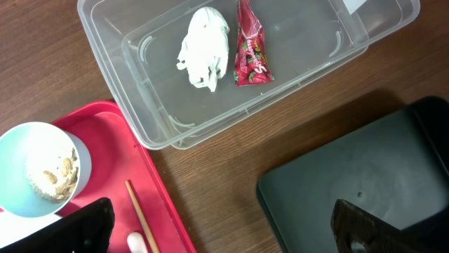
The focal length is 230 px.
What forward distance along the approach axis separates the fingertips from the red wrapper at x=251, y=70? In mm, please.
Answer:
Estimated 243 mm.
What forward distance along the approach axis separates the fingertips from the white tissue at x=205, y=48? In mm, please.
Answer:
Estimated 245 mm.
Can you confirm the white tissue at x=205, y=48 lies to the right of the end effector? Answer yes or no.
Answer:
No
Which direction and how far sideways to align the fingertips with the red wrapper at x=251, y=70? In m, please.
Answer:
Something like 0.038 m right.
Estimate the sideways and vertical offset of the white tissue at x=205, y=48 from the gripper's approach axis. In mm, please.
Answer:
It's 25 mm left and 40 mm up in the gripper's frame.
